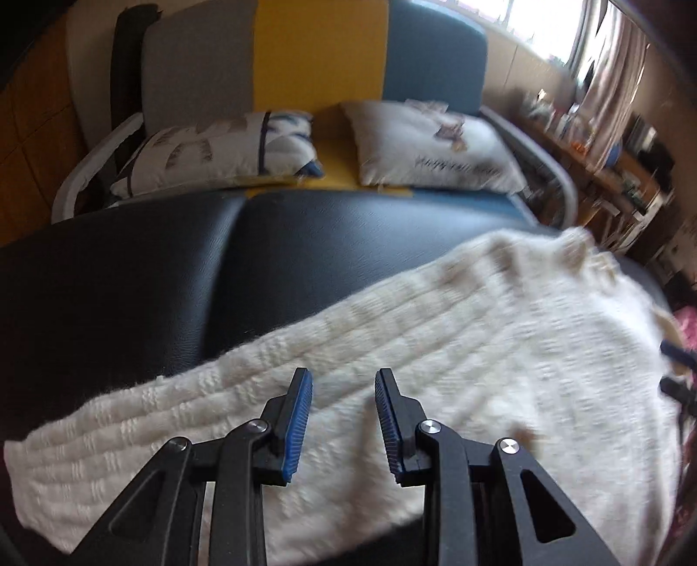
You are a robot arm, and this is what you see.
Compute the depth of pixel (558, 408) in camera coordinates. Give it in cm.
12.9 centimetres
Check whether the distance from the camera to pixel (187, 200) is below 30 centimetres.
Yes
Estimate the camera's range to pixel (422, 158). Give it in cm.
55.4 centimetres
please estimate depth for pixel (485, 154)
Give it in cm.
57.4 centimetres
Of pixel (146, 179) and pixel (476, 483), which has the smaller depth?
Pixel (476, 483)
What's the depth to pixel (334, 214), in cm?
20.1 centimetres
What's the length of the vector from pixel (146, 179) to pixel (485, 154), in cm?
84.4 centimetres
